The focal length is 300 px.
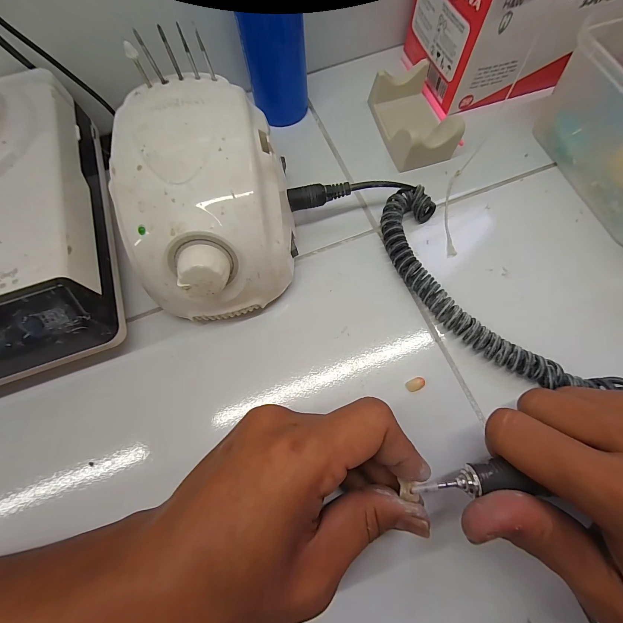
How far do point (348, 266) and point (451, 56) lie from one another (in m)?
0.192

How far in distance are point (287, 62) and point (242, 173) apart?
140 millimetres

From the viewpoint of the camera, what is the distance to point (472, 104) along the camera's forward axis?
0.268m

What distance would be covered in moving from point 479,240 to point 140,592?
0.282m

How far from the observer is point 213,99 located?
18.2 centimetres

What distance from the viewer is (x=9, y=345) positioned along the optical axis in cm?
16.3

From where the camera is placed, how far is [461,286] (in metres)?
0.220

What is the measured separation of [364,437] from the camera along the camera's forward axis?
5.16 inches

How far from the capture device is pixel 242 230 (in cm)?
17.0

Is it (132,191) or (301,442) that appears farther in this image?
(132,191)

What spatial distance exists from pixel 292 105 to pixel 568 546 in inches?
13.36

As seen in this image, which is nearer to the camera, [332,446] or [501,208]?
[332,446]

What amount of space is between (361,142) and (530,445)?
0.261 metres

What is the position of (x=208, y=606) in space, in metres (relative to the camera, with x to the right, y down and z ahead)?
(-0.037, 0.108, 0.109)

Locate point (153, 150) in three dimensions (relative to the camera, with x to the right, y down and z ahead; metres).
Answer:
(-0.088, -0.090, 0.168)

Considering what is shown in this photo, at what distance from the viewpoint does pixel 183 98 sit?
0.180 m

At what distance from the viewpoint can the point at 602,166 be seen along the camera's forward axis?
21.4cm

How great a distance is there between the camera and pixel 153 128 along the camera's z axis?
17.2 cm

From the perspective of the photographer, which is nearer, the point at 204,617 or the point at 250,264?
the point at 204,617

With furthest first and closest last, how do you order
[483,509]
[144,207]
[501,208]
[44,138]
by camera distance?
[501,208]
[44,138]
[144,207]
[483,509]

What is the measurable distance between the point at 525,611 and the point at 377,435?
0.136 metres

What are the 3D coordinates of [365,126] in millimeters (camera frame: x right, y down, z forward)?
(51, -173, 280)

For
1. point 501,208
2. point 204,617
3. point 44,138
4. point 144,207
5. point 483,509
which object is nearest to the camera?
point 204,617
